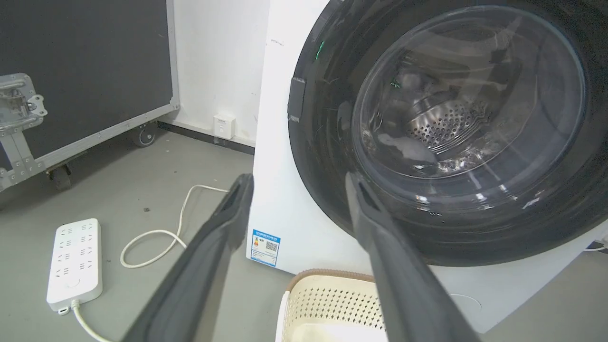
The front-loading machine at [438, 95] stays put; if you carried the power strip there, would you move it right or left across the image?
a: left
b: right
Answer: b: right
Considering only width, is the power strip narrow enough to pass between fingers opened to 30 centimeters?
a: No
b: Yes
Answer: b: Yes
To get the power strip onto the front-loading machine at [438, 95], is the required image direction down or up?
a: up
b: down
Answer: a: up
